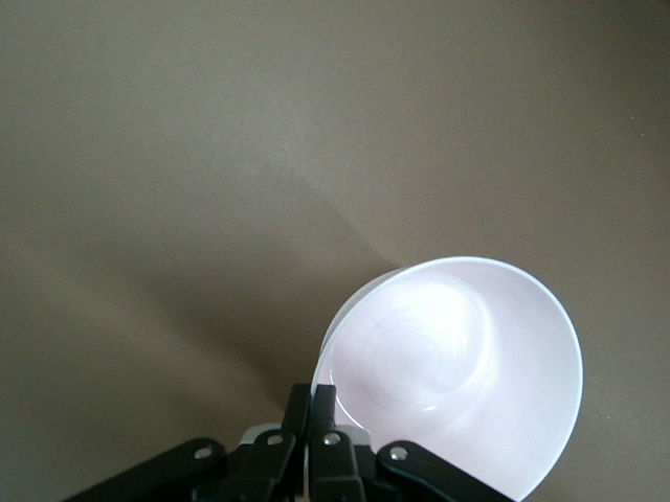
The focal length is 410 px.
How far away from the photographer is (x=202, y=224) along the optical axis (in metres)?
0.246

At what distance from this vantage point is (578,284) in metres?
0.279

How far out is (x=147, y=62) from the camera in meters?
0.236

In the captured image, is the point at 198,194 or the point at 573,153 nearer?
the point at 198,194

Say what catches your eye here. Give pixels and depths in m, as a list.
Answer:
- pink bowl (461,365): 0.215 m

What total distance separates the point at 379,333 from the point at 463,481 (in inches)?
4.51

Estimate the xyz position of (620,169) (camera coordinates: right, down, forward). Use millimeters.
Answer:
(195, -59, 277)

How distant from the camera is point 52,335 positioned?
0.783 ft

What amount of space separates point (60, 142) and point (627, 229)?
1.212 feet

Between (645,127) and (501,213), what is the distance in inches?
4.73

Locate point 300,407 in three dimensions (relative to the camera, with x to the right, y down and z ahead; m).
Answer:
(-0.013, 0.052, 0.139)

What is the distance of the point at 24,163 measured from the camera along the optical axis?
231 millimetres

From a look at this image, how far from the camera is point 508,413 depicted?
195mm

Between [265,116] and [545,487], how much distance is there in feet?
1.045

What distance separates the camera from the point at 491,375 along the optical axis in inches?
8.24

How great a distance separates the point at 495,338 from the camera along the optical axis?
0.682 feet

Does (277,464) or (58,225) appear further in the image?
(58,225)

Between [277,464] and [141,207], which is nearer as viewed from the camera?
[277,464]
